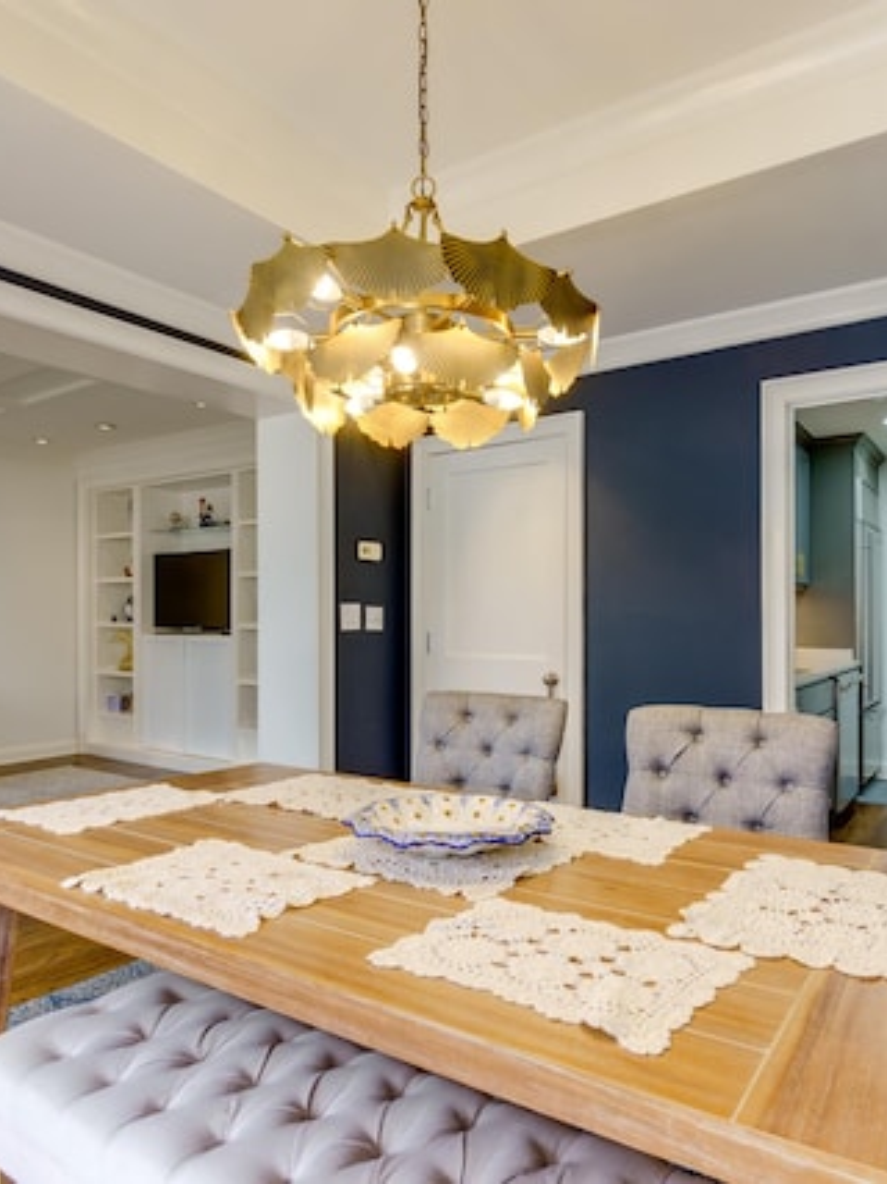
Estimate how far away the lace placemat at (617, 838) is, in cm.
159.7
